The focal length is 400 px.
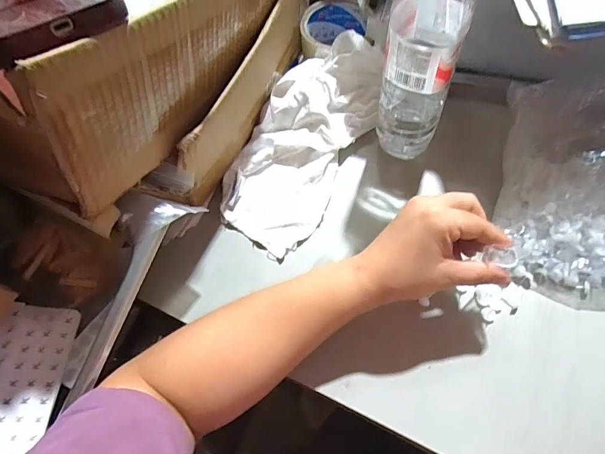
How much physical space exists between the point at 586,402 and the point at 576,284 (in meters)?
0.10

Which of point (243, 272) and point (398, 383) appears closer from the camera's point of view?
point (398, 383)

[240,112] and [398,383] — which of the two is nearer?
[398,383]

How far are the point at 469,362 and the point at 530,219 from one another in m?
0.15

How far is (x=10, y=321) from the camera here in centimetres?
31.7

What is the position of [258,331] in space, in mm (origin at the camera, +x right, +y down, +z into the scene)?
(-34, 82, 314)

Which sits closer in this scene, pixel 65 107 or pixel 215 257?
pixel 65 107

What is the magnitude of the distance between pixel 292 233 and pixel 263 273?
0.05 metres

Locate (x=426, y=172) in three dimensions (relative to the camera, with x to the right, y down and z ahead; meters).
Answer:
(0.139, -0.061, 0.437)

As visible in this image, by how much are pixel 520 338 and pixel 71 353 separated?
1.256ft

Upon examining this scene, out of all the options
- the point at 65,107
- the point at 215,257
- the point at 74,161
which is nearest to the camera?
the point at 65,107

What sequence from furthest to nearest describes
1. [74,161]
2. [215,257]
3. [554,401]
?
[215,257]
[554,401]
[74,161]

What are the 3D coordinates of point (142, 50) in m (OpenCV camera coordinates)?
(-0.099, -0.110, 0.253)

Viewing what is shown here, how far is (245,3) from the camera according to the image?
33.3cm

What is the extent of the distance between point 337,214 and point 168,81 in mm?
209

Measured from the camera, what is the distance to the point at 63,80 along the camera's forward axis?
0.22m

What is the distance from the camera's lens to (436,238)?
0.970 ft

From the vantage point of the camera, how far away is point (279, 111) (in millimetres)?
447

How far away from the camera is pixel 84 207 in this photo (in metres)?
0.28

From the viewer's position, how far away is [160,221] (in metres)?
0.33

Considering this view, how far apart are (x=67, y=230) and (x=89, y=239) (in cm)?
2.0

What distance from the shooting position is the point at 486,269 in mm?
308

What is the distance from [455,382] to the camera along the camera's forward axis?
0.34m
